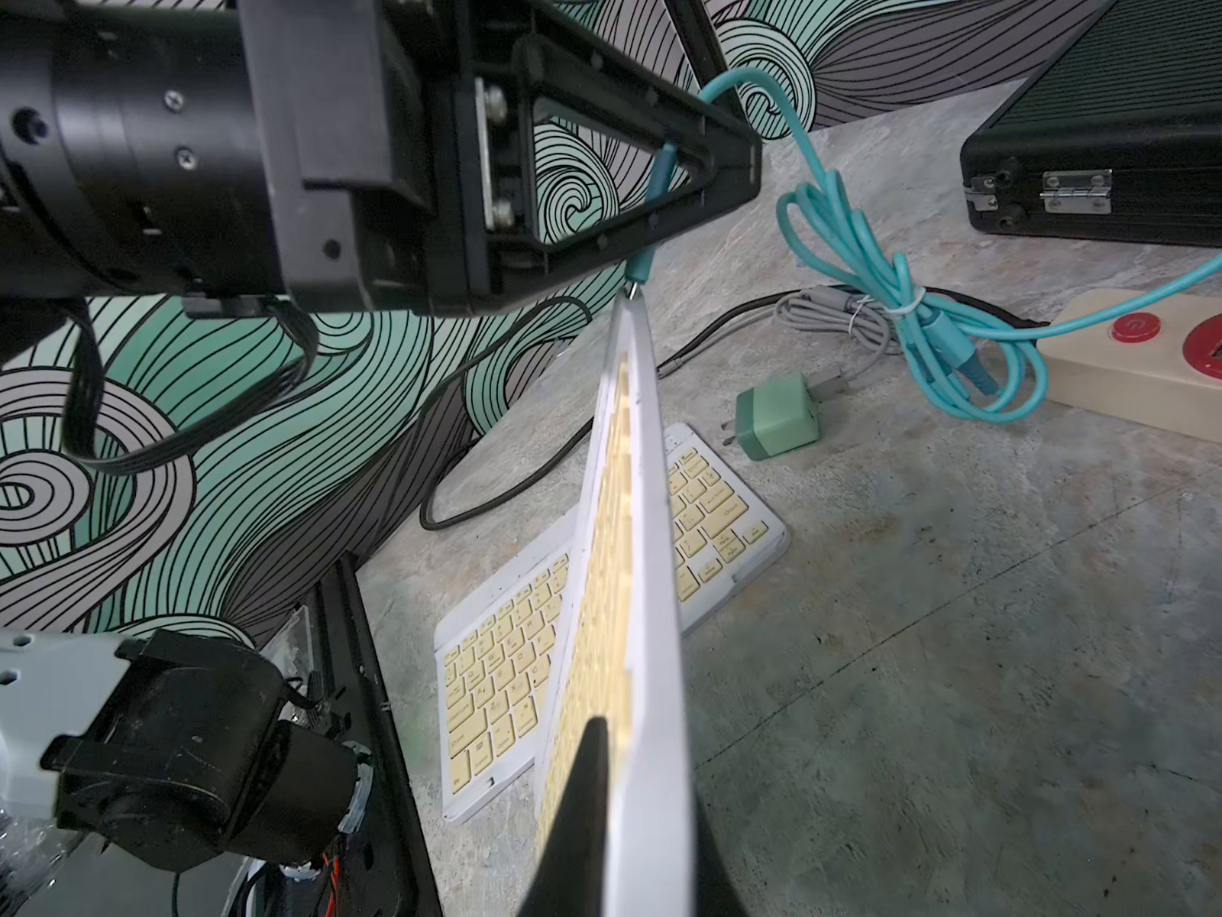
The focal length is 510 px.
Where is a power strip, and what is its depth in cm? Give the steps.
Location: (1120, 364)
Edges: (1187, 434), (1199, 296)
Size in pixels = √((1199 - 1187)² + (434 - 296)²) = 139 px
Actual size ≈ 5.7 cm
Distance from the camera = focal length · actual size / size in pixels = 510 · 5.7 / 139 = 20.9 cm
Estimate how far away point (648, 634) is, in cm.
6.6
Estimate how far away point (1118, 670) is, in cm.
18.1
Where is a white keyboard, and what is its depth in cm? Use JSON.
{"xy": [498, 632], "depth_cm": 35.7}
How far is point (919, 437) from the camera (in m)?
0.282
